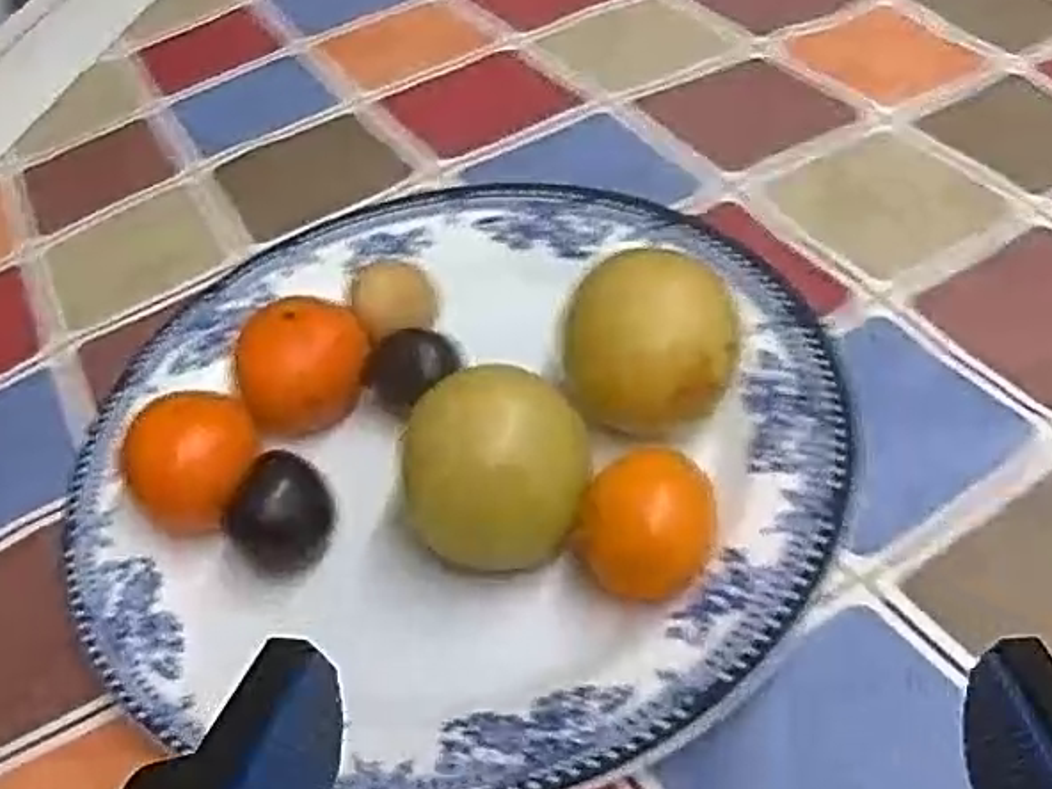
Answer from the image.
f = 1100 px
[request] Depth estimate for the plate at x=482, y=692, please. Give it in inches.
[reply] 9 inches
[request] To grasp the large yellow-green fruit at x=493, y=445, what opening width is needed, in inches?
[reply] 2 inches
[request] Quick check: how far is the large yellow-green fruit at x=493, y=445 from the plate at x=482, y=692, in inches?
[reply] 2 inches
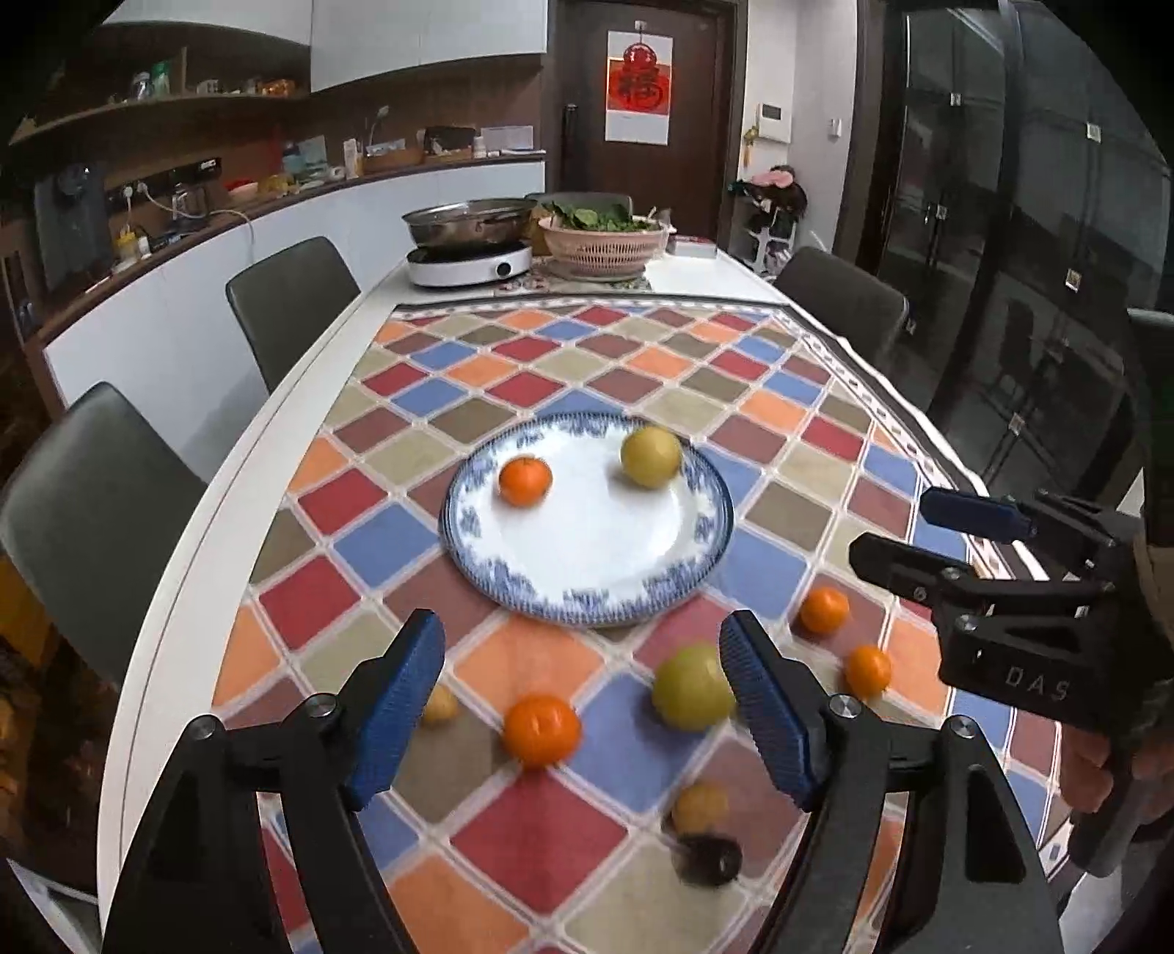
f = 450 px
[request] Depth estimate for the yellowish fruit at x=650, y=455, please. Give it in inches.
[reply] 13 inches
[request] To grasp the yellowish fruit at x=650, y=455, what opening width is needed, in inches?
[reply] 2 inches
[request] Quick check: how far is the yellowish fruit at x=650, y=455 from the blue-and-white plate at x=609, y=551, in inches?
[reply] 3 inches
